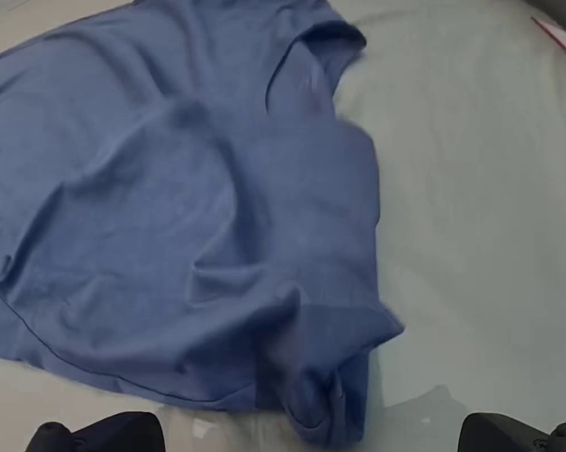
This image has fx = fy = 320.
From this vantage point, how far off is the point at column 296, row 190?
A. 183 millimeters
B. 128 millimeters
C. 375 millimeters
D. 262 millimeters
A. 183 millimeters
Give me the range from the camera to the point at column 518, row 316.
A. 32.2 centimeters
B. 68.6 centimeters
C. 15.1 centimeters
C. 15.1 centimeters
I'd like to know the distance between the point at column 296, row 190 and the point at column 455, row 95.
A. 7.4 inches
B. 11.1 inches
A. 7.4 inches
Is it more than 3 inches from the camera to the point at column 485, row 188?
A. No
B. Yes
B. Yes
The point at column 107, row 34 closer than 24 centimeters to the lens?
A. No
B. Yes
A. No
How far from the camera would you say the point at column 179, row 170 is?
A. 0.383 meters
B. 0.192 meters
B. 0.192 meters
